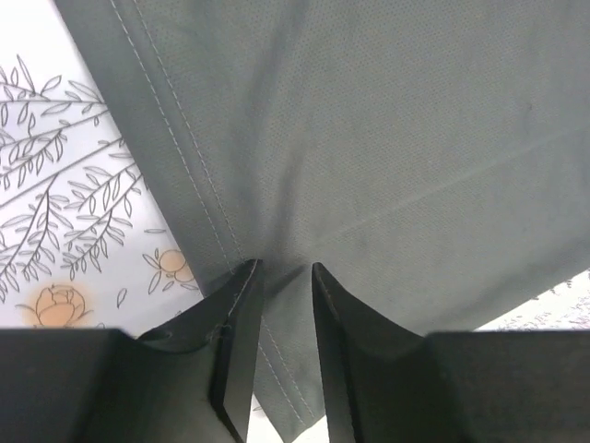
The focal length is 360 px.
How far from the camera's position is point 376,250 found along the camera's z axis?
0.526 ft

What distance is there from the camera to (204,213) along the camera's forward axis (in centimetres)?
13.3

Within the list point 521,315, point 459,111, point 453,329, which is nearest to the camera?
point 459,111

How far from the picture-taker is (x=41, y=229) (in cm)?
12.1

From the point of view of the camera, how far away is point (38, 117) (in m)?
0.11

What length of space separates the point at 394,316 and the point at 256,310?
0.08m

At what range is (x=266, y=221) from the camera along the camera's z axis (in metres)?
0.14

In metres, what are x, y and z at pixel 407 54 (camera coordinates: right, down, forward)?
(0.045, -0.064, 0.135)

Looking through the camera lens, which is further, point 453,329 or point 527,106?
point 453,329

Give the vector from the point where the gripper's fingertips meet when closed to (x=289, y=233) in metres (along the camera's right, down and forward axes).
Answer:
(0.002, -0.014, -0.004)

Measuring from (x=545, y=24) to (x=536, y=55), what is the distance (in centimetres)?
1.2

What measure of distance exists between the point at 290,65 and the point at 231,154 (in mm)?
37

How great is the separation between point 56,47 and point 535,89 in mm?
183

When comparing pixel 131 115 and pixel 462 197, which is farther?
pixel 462 197

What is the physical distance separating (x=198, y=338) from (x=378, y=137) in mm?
106

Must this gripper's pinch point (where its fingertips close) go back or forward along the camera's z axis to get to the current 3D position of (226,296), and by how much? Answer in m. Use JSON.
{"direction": "back", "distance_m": 0.048}

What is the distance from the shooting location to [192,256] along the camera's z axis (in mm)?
139

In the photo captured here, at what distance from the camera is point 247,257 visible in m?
0.14

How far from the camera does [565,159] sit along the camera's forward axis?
0.571 ft

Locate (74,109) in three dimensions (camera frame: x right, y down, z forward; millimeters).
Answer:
(-66, -36, 111)

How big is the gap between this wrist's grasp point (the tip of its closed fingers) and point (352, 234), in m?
0.03

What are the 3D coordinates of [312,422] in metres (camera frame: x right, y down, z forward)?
(0.013, 0.105, 0.191)

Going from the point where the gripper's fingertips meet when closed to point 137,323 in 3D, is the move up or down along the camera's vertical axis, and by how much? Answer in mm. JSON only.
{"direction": "down", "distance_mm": 22}

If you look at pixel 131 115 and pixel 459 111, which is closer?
pixel 131 115

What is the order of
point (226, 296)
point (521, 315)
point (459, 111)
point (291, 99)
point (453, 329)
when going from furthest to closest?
point (521, 315)
point (453, 329)
point (459, 111)
point (291, 99)
point (226, 296)

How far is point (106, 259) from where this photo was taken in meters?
0.13
